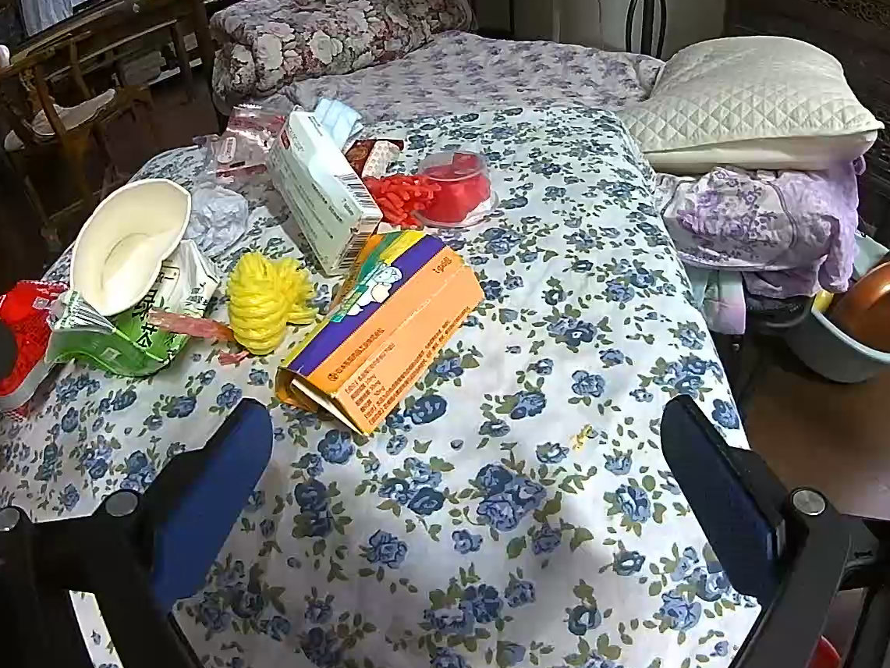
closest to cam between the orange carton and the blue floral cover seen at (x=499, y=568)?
blue floral cover
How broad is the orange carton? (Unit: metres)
0.048
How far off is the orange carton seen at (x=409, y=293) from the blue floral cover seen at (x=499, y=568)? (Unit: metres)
0.118
